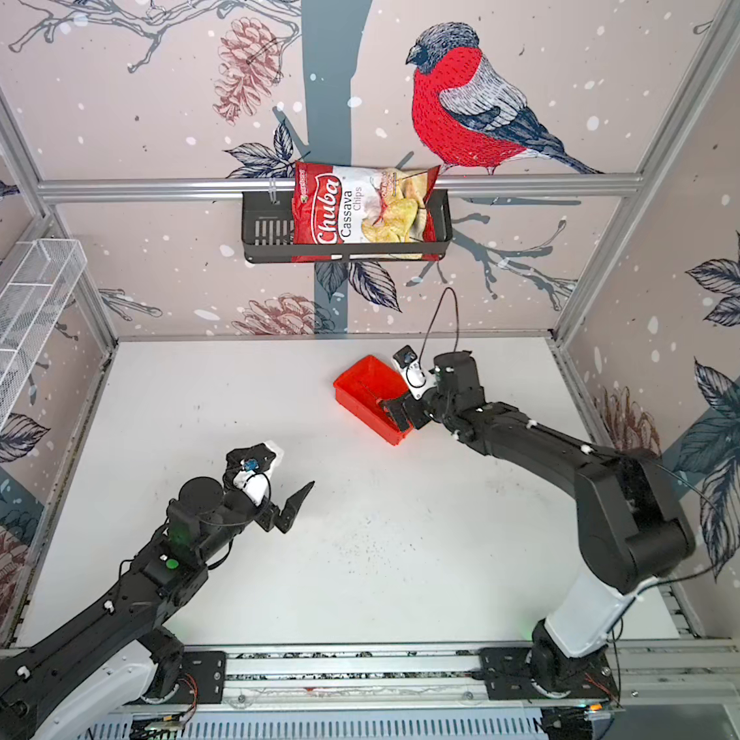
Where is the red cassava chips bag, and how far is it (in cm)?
(335, 203), 89.0 cm
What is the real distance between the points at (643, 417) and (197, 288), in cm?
102.5
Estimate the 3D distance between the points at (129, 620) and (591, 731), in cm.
69.9
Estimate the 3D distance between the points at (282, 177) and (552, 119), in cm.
51.3
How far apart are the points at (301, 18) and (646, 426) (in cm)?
99.4
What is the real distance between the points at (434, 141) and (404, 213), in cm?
16.3
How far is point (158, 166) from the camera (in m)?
0.93
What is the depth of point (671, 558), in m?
0.49
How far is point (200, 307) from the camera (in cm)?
121.4
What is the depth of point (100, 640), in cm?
49.8
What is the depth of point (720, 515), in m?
0.79
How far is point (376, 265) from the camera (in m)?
1.13
